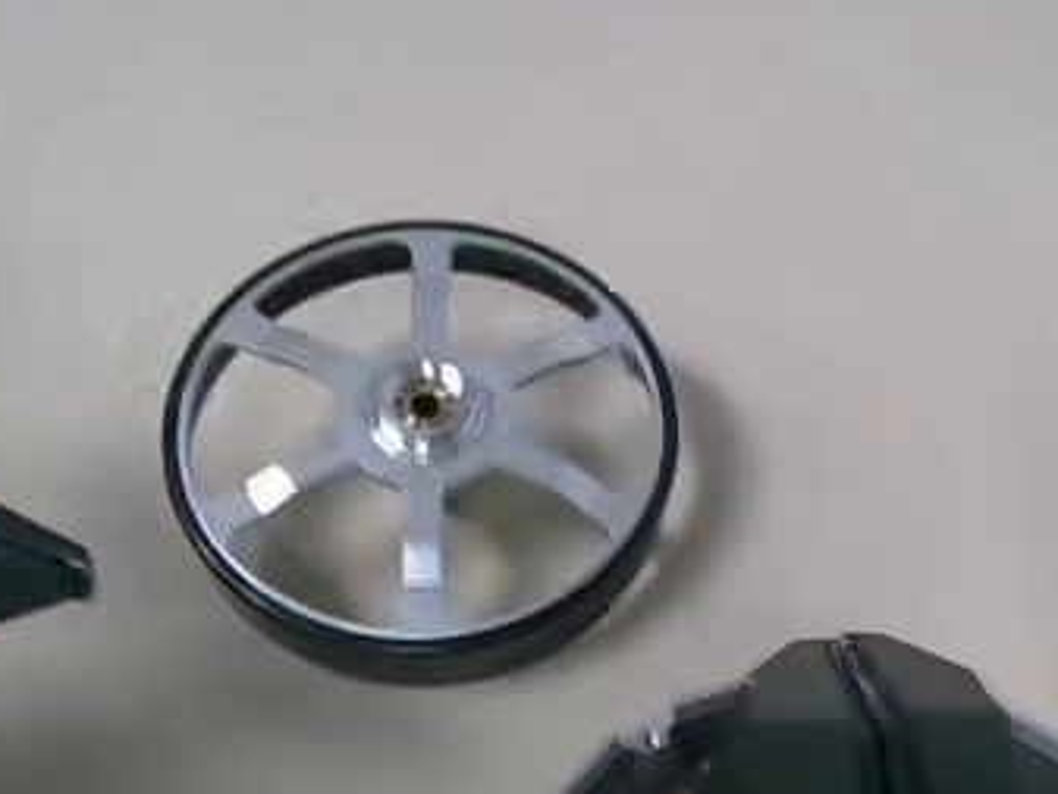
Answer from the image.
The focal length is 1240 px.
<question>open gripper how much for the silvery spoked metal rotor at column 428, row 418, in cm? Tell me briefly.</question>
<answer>Just about 8.1 centimetres.</answer>
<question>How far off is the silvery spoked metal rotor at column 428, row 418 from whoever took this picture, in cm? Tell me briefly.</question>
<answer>19.6 centimetres or so.</answer>
